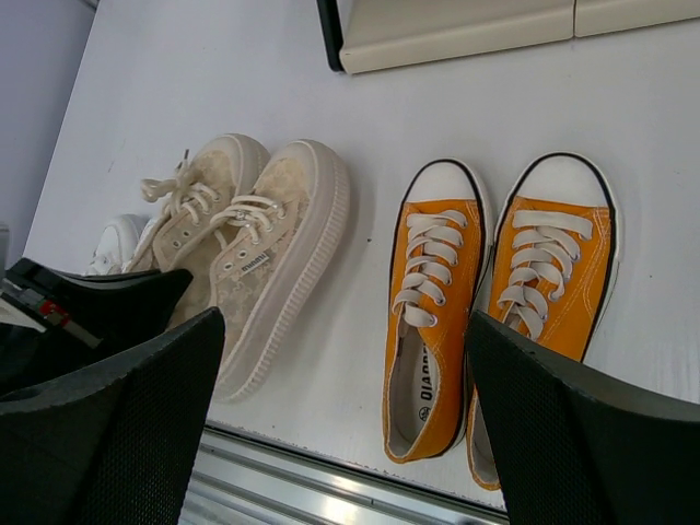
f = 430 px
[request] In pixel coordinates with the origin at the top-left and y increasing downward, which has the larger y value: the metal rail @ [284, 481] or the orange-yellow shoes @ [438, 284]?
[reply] the metal rail
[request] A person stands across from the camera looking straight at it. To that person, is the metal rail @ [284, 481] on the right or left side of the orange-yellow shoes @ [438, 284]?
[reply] right
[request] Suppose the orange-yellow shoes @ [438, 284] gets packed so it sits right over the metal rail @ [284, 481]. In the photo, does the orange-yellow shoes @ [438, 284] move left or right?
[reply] left
